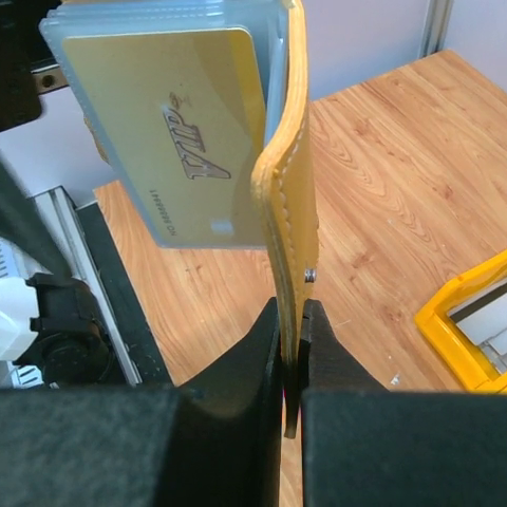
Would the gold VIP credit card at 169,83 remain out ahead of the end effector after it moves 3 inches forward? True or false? false
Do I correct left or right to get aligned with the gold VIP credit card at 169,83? left
